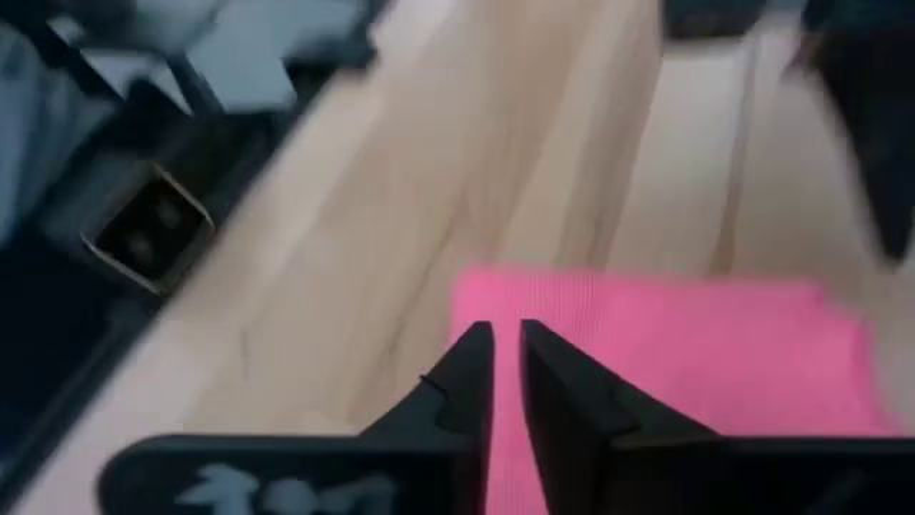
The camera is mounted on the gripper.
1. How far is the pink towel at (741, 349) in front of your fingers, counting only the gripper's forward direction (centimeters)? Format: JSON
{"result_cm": 5.2}
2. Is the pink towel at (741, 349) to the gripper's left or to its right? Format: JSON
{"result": "right"}
